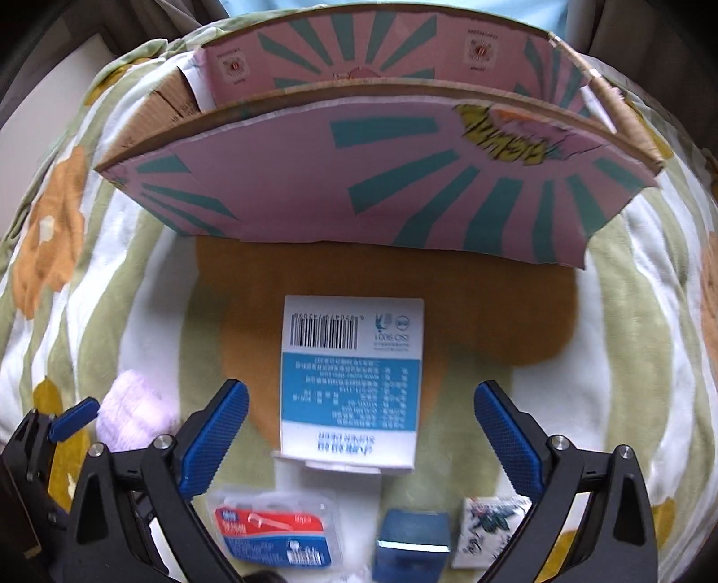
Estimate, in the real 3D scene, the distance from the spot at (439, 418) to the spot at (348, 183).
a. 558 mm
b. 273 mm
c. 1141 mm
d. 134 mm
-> d
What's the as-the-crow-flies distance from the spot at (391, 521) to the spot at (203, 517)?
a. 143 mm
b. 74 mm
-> a
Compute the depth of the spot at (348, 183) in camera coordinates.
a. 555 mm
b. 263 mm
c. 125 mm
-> c
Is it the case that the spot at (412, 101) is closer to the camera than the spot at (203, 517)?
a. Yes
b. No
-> a
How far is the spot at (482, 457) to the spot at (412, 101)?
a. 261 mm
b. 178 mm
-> b
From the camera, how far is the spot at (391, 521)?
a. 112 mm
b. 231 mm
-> a
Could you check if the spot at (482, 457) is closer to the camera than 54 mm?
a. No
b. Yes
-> a
